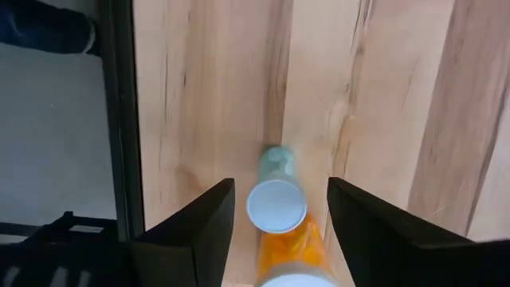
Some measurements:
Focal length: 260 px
Relative to the camera, the white-capped amber bottle seen at x=279, y=219 sits at a depth of 5 in.
Seen from the wrist camera, the white-capped amber bottle seen at x=279, y=219 sits off the gripper axis vertically, at 1 in down.
The depth of the pale teal-tinted bottle seen at x=276, y=162 is 6 in.
